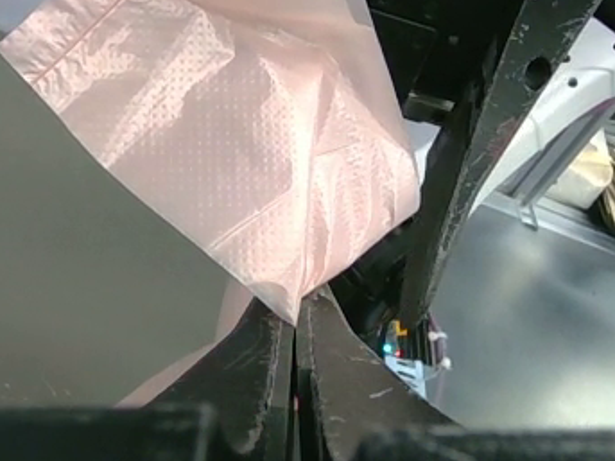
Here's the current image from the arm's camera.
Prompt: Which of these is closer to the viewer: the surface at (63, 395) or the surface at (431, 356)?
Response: surface at (63, 395)

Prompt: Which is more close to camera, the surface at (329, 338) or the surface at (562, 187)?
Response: surface at (329, 338)

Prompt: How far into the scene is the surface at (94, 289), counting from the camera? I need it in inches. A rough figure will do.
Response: 22

